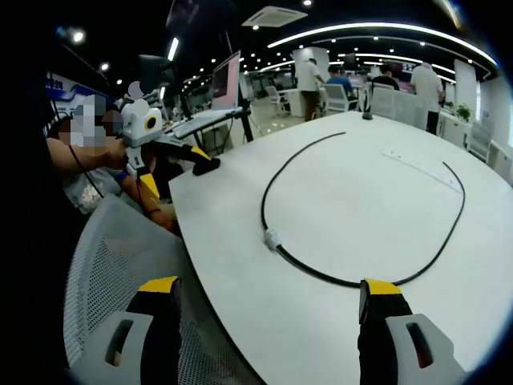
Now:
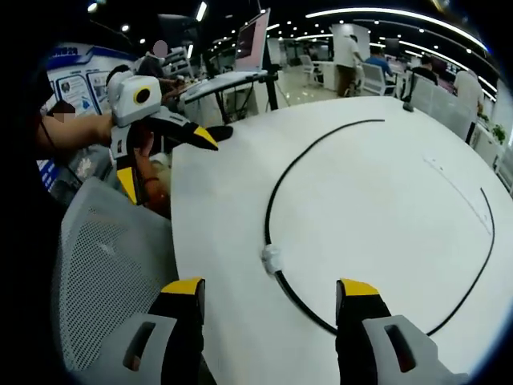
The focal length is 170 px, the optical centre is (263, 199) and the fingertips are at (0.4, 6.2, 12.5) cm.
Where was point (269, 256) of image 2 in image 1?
[269, 236]
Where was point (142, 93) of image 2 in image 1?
[151, 120]
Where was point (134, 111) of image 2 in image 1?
[144, 135]
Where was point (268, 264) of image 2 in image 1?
[269, 242]
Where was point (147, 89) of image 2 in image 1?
[154, 117]
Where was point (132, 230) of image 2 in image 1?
[149, 243]
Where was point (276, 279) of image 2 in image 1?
[279, 252]
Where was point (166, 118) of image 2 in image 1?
[167, 141]
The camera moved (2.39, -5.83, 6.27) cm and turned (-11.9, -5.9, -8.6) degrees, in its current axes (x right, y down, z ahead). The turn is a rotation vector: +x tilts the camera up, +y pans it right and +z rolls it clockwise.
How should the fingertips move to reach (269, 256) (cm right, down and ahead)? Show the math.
Match in image 1: (269, 236)
Lens distortion: small
With the camera's turn undone = (269, 236) rotated by (11.9, 5.9, 8.6) degrees = (283, 202)
Disparity in y = 202 − 256 = -54 px
Pixels from centre = 202 − 199 = 3 px
Depth = (focal length × move down − pixels from centre × move ahead) / disparity = (170 × (-5.83) − 3 × 6.27) / (-54) = (-991.1 − 18.81) / (-54) = -1009.91 / (-54) = 18.7 cm
Right of the camera ≈ 0.7 cm
Down from the camera ≈ 6.5 cm
From the fingertips = (right, down, depth) − fingertips = (0.7, 6.5, 18.7) − (0.4, 6.2, 12.5) = (0.3, 0.3, 6.2) cm
Between the fingers? no
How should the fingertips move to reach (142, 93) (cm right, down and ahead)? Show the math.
Match in image 1: (151, 120)
Lens distortion: too large to triangulate
Estimated depth ≈ 14.9 cm
Right of the camera ≈ -16.2 cm
Down from the camera ≈ -14.1 cm
From the fingertips = (right, down, depth) − fingertips = (-16.2, -14.1, 14.9) − (0.4, 6.2, 12.5) = (-16.6, -20.3, 2.4) cm
Between the fingers? no
